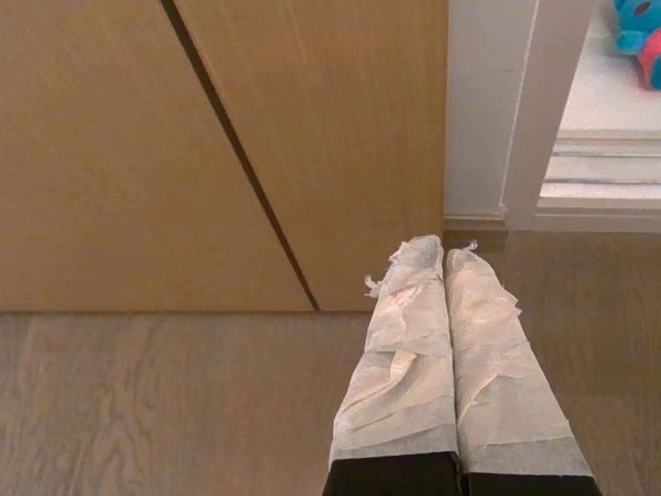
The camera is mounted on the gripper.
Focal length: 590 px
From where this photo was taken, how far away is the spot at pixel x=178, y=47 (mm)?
379 mm
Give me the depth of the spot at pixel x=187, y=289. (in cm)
73.0 cm
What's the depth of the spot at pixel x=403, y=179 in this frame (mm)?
489 mm
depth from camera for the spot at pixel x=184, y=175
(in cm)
50.6 cm
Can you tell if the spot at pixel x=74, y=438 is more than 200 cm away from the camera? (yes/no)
no
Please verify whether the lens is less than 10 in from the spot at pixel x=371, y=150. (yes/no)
no
